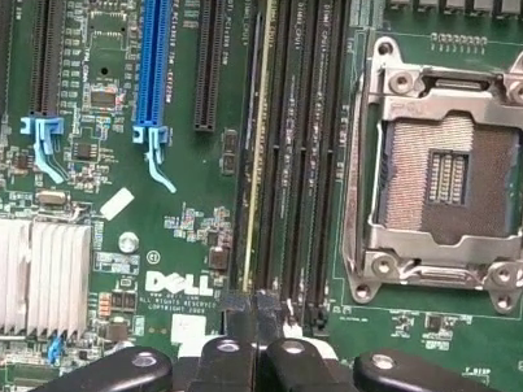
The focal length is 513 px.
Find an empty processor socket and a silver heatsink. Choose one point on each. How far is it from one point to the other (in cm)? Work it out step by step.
Empty processor socket: at (449, 167), depth: about 19.7 cm
Silver heatsink: at (27, 270), depth: about 19.4 cm
Gap across the image: about 16.7 cm
Depth gap = 19.7 - 19.4 = 0.3 cm
Distance = sqrt(gap across the image^2 + depth gap^2) = sqrt(16.7^2 + 0.3^2) = 16.7 cm
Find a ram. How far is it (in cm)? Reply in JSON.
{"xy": [254, 116], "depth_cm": 19.6}
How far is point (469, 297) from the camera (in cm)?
20.1
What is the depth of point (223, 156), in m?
0.199
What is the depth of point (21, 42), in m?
0.198
